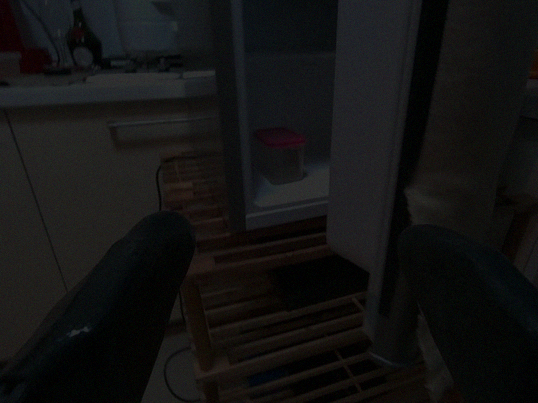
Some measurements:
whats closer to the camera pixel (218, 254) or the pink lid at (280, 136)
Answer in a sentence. Pixel (218, 254) sits closer.
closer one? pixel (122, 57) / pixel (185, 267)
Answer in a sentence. Pixel (185, 267) is closer.
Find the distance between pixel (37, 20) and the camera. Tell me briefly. 37.2 inches or so.
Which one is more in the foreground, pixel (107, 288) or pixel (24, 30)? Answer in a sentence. Pretty sure it's pixel (107, 288).
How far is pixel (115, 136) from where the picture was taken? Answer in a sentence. It's roughly 29.5 inches from the lens.
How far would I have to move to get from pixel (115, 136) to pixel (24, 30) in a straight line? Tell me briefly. Somewhere around 20.7 inches.
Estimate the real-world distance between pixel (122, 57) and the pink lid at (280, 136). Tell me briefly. Roughly 28.5 inches.
